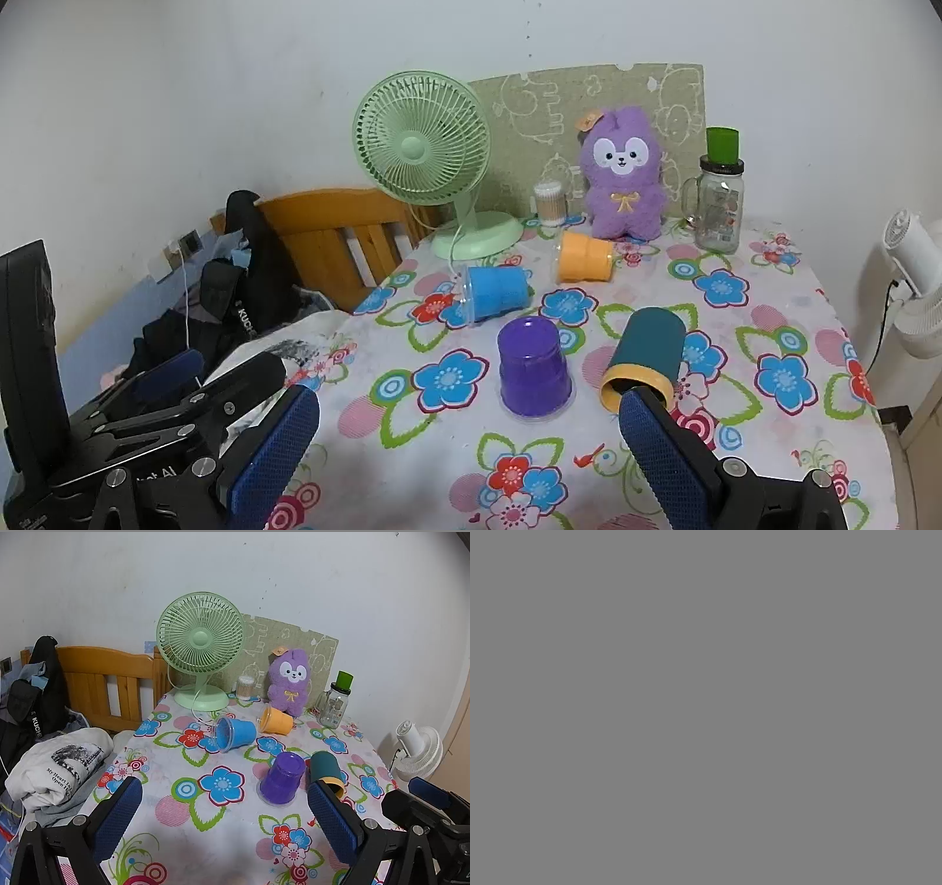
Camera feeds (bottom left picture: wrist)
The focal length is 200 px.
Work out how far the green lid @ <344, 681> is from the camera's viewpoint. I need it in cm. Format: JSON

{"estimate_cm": 52.8}

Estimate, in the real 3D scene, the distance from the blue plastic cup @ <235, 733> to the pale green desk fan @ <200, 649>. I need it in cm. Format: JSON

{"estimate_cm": 21.5}

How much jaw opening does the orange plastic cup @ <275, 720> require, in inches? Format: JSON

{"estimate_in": 2.5}

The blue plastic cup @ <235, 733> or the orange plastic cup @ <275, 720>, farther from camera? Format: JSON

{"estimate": "orange plastic cup"}

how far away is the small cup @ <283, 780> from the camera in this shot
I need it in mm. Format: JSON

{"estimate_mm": 297}

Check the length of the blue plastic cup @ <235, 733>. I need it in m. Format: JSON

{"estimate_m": 0.098}

